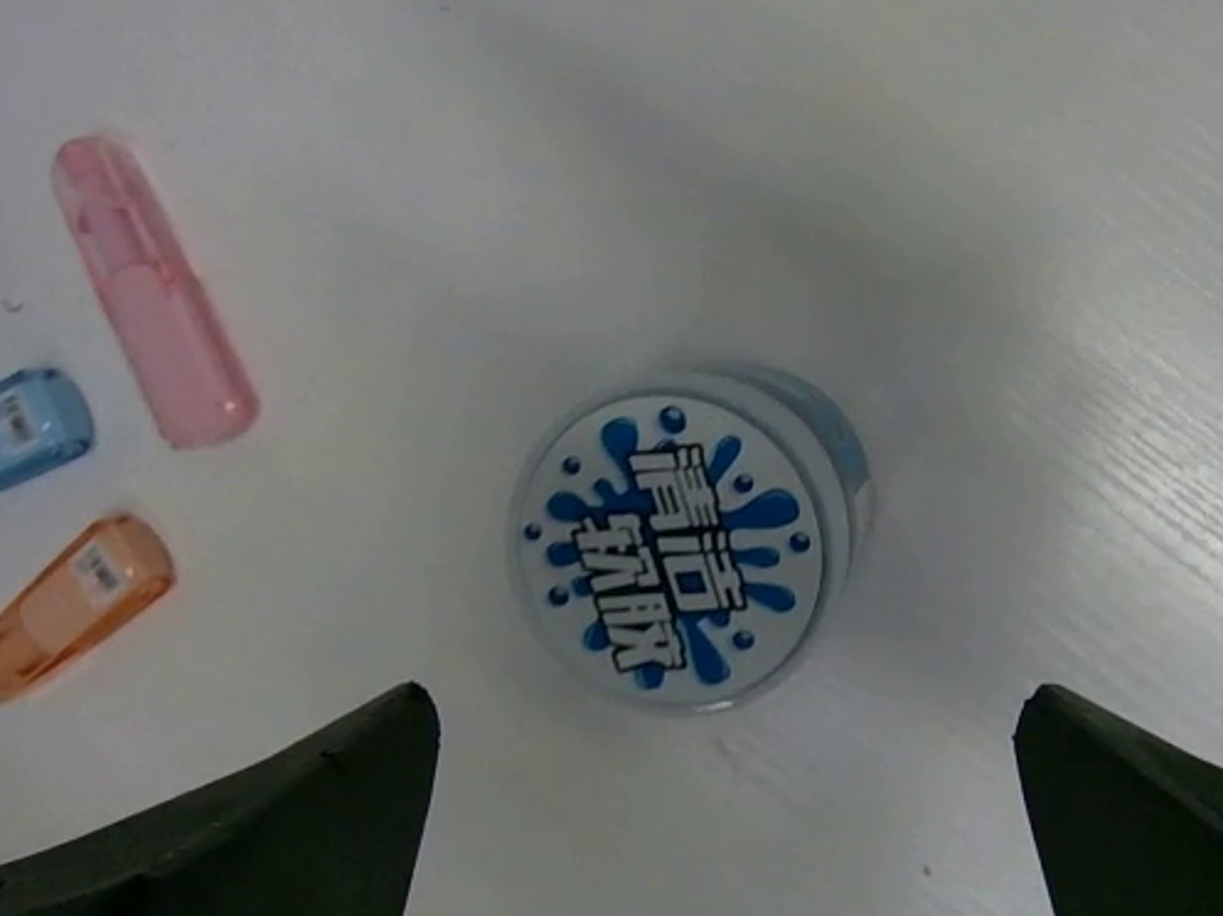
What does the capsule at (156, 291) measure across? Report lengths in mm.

25 mm

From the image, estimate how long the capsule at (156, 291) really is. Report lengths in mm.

85 mm

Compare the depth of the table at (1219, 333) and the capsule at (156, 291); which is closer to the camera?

the table

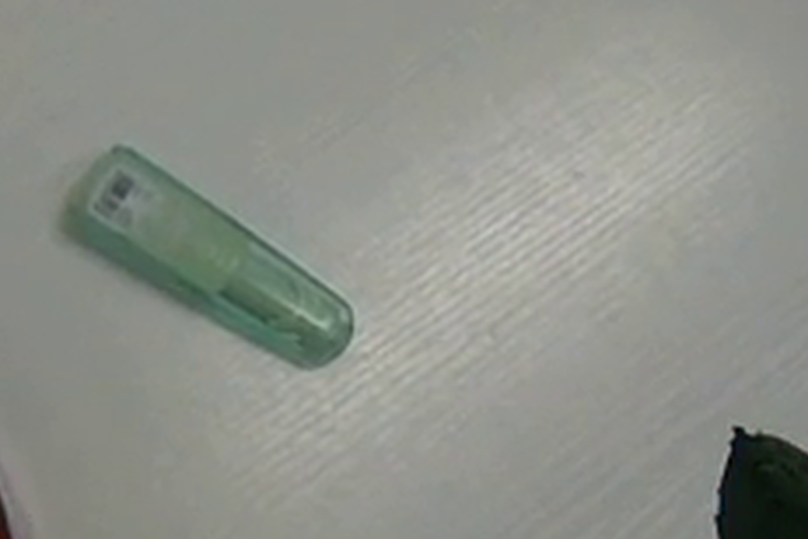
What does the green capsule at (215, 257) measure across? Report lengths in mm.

27 mm

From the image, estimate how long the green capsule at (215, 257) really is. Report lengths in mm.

86 mm

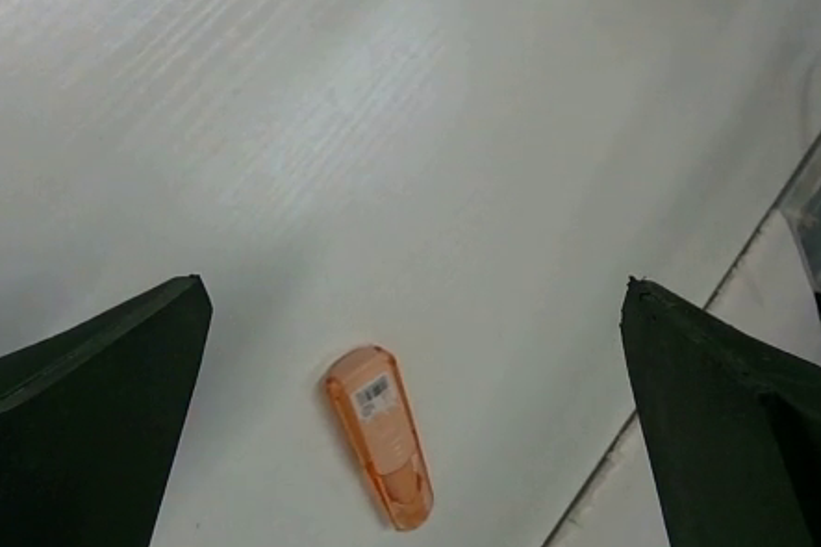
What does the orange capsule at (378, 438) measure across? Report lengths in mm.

26 mm

